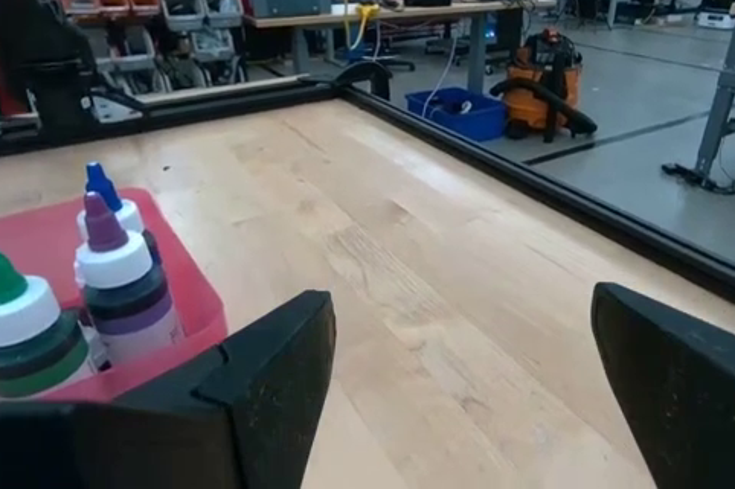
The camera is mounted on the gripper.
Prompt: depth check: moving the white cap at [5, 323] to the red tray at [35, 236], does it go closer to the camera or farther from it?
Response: farther

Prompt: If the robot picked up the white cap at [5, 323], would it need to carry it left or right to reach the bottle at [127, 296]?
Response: right

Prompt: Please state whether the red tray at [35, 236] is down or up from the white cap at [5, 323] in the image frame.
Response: up

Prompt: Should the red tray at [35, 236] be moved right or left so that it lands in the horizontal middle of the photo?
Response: right

